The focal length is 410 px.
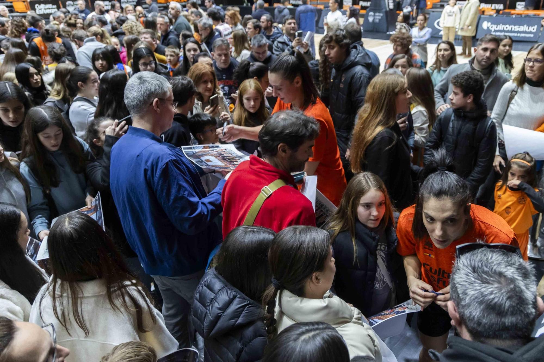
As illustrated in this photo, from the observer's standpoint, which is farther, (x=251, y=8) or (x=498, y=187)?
(x=251, y=8)

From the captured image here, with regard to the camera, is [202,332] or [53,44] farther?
[53,44]

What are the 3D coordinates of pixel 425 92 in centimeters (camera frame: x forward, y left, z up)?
(404, -151, 87)

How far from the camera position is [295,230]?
1583 millimetres

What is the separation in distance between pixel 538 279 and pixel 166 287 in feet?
9.43

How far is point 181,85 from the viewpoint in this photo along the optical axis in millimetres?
3041

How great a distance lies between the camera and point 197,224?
6.79 feet

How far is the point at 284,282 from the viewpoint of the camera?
60.6 inches

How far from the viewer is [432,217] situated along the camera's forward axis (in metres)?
1.92

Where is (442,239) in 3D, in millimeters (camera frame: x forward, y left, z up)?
(1930, -800, -274)

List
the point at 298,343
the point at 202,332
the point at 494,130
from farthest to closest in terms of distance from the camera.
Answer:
the point at 494,130 → the point at 202,332 → the point at 298,343

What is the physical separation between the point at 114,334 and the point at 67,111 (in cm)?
302

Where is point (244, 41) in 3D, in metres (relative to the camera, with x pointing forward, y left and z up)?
(6.61, 0.44, 2.25)

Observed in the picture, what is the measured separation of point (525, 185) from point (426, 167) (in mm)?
1175

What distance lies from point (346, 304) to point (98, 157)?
7.94ft

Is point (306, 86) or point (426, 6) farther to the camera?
point (426, 6)

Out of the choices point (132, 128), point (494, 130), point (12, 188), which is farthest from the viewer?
point (494, 130)

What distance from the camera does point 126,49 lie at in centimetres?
634

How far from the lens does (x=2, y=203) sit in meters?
2.00

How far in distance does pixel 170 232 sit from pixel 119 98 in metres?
1.78

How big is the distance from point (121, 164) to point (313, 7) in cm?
1069

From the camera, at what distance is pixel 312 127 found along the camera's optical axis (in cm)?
198

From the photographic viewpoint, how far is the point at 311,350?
3.73 feet
